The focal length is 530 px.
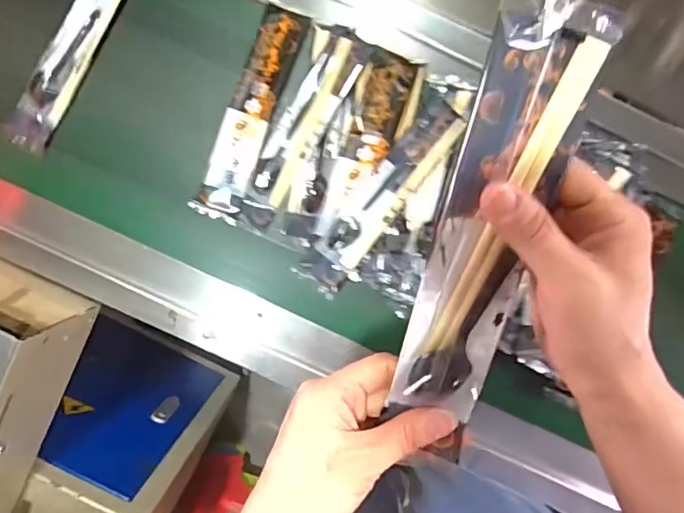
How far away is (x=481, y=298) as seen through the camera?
0.878 feet

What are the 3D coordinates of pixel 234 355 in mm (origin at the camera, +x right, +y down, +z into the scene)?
(-123, 113, 611)

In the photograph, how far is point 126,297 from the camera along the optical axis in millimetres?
622

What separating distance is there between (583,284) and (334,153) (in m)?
0.384

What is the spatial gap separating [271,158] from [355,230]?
0.412ft

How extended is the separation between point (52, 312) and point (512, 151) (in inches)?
20.15

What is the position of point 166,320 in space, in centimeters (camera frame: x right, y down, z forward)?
(-20.2, 7.4, 61.7)

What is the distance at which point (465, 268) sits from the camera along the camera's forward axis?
0.262 meters

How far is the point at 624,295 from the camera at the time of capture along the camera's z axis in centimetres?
22.9

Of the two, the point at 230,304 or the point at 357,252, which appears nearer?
the point at 357,252

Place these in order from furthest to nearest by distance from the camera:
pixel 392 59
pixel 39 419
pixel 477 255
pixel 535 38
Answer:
pixel 39 419 → pixel 392 59 → pixel 477 255 → pixel 535 38

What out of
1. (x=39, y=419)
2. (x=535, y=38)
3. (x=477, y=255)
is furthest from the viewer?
(x=39, y=419)

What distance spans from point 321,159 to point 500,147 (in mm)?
359

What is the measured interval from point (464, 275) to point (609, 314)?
0.068m

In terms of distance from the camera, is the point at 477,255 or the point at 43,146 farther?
the point at 43,146

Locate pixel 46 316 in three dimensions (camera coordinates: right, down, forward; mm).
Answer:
(-306, 62, 556)

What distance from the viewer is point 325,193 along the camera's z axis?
1.869 ft

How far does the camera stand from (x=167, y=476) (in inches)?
29.51

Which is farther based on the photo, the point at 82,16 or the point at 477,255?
the point at 82,16

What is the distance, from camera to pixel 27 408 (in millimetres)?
561

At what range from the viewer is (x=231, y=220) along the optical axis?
591 mm

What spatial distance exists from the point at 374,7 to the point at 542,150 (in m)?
0.412

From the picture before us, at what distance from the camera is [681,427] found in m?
0.258
